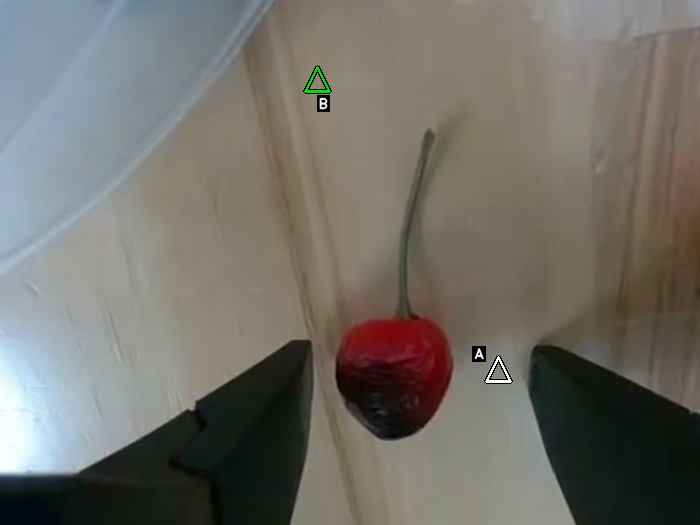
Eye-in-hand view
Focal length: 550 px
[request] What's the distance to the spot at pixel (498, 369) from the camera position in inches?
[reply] 4.3 inches
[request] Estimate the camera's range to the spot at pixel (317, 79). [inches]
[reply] 3.8 inches
